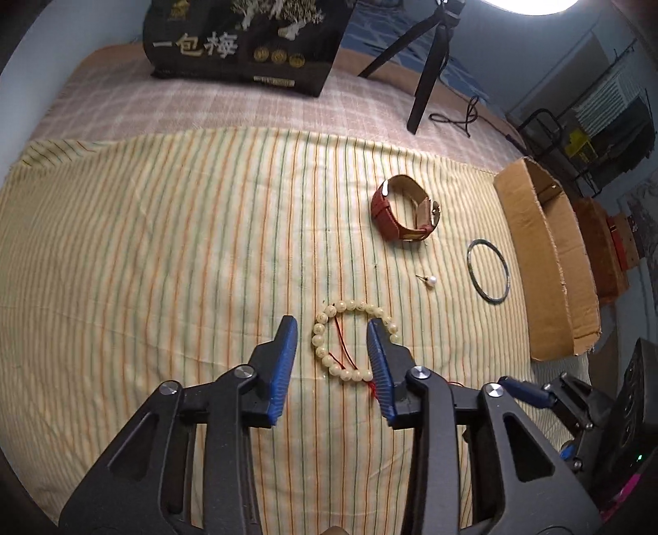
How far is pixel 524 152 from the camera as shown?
1.372 feet

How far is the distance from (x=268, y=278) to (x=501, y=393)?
146 millimetres

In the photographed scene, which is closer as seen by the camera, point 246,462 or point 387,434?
point 246,462

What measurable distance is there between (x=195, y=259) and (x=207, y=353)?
62mm

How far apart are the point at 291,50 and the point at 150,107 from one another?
161mm

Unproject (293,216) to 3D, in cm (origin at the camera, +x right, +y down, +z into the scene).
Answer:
(-2.7, -3.2, 18.6)

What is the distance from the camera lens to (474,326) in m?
0.201

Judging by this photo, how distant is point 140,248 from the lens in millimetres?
141

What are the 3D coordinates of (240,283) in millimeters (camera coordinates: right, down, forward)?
(-58, 15, 158)

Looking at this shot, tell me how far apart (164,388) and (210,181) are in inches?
6.16

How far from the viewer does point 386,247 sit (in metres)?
0.201

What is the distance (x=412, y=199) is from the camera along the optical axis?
22.5cm

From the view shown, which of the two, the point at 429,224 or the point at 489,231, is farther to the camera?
the point at 489,231

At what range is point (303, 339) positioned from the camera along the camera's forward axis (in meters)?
0.158

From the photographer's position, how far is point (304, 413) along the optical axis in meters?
0.141

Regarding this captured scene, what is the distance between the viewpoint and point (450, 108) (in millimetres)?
360

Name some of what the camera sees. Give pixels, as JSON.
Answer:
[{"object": "cream bead bracelet", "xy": [353, 343]}]

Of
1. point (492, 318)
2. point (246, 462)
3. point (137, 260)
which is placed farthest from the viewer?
point (492, 318)
